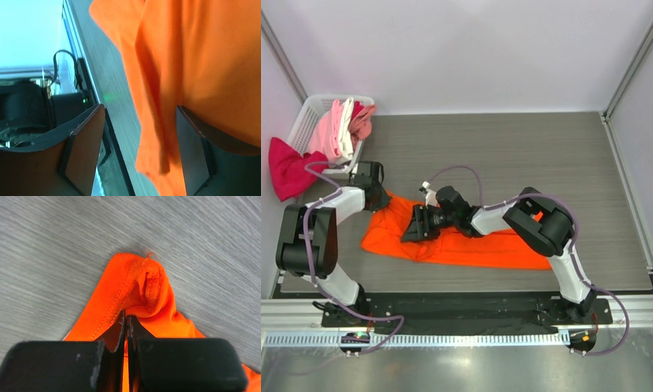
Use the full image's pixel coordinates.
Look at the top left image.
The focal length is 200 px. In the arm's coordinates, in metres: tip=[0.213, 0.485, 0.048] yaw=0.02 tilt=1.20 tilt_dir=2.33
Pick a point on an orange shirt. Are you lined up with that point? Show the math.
Orange shirt: pixel (209, 38)
Where the gripper would land if lowered vertically: (152, 107)
Offset right in the image ≈ 0.040 m
Offset up in the image ≈ 0.049 m
Image right, in the arm's axes = (cos(yaw), sin(yaw)) = (cos(0.02), sin(0.02)) = (1.000, 0.020)
Image up, in the arm's axes = (-sin(yaw), cos(yaw)) = (-0.020, 1.000)
Move = offset right × image right + offset up × image up = 0.040 × (1.000, 0.020) + 0.049 × (-0.020, 1.000) = (0.039, 0.050) m
Target = tip + move = (0.213, 0.485) + (0.039, 0.050) = (0.252, 0.535) m
Length of the move = √(0.039² + 0.050²) = 0.063 m
Lined up (within 0.02 m)? 0.063 ≥ 0.02, so no
